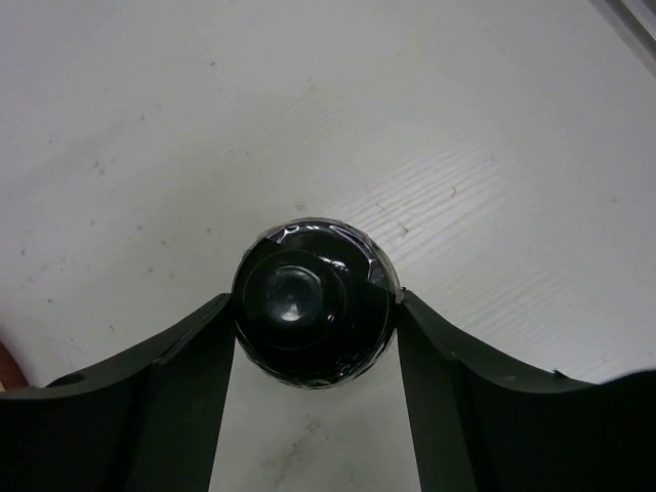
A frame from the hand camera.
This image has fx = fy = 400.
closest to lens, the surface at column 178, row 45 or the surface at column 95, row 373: the surface at column 95, row 373
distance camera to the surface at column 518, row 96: 257 mm
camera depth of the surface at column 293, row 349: 127 mm
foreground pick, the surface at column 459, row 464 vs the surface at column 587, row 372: the surface at column 459, row 464
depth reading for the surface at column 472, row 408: 69 mm
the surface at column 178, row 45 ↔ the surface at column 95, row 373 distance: 274 mm
